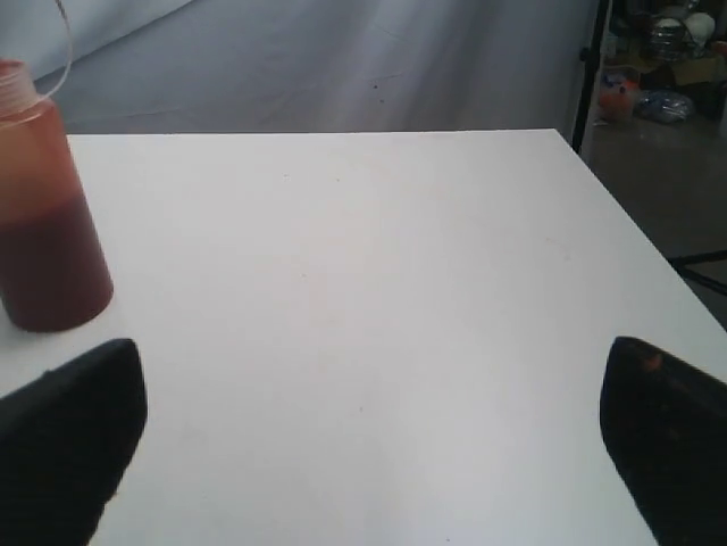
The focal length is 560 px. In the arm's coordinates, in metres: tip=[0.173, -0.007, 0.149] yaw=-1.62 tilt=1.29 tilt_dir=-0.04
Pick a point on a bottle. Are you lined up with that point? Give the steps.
Bottle: at (46, 217)
Going straight down, the gripper lands: below the image
Error right in the image ~ -0.196 m
Error up in the image ~ 0.218 m
Image right, in the arm's axes = (cos(yaw), sin(yaw)) = (cos(-1.62), sin(-1.62)) = (-0.049, -0.999)
Image up, in the arm's axes = (-sin(yaw), cos(yaw)) = (0.999, -0.049)
Move = error right * image right + error up * image up = -0.196 * (-0.049, -0.999) + 0.218 * (0.999, -0.049) = (0.227, 0.185) m
Target = tip + move = (0.173, -0.007) + (0.227, 0.185) = (0.400, 0.178) m
Distance to move = sqrt(0.227**2 + 0.185**2) = 0.293 m
Lined up (within 0.02 m)? 0.293 >= 0.02, so no
